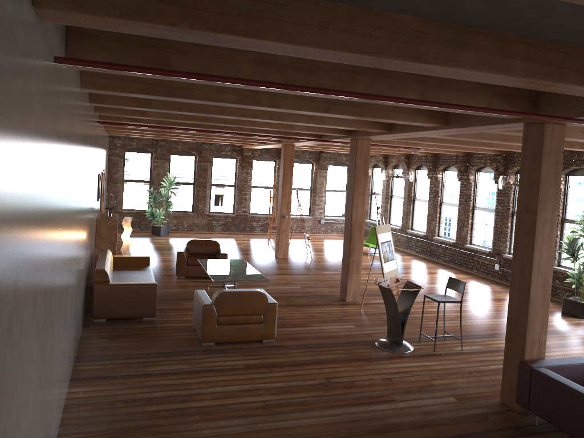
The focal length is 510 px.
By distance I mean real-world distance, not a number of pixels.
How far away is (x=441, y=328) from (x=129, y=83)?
6.10 m

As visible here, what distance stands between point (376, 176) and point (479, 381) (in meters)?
13.3

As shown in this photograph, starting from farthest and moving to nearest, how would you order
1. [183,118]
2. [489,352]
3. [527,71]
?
[183,118] → [489,352] → [527,71]

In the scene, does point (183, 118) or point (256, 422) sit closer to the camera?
point (256, 422)

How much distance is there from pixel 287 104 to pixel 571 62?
311cm

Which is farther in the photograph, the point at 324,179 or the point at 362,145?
the point at 324,179

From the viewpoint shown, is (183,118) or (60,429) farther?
(183,118)

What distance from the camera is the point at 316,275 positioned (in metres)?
11.8

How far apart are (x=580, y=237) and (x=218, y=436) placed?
900cm

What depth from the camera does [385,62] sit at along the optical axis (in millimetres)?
3086

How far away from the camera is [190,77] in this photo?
3.46m

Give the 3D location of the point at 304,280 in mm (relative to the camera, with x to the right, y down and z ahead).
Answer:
(272, 1877, 11200)

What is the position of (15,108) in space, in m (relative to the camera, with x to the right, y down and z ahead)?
(-1.16, -0.37, 2.13)

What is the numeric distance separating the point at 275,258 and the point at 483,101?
30.8ft

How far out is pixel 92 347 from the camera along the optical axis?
649 centimetres

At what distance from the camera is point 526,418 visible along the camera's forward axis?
5270 millimetres

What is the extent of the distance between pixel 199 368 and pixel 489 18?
4903mm

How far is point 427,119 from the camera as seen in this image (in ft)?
21.2

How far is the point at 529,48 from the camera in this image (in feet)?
10.8

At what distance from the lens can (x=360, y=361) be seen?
259 inches

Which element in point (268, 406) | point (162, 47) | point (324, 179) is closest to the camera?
point (162, 47)

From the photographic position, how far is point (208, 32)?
2640 millimetres

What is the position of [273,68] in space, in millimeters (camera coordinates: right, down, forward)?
(-156, -1070, 4260)
